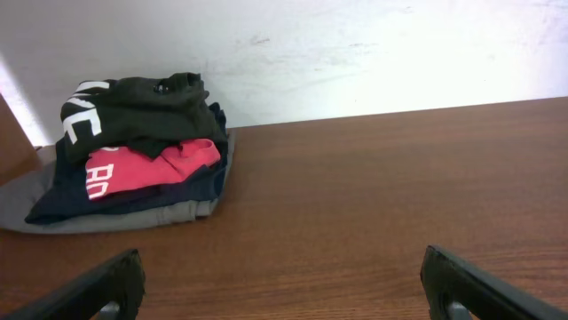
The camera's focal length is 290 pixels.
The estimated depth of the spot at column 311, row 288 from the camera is 10.8 inches.
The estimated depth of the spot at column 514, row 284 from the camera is 10.2 inches.
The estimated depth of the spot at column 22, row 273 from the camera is 12.7 inches.
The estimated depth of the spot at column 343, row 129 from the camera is 22.3 inches.
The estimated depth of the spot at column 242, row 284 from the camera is 11.3 inches.
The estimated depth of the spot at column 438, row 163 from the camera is 17.1 inches.
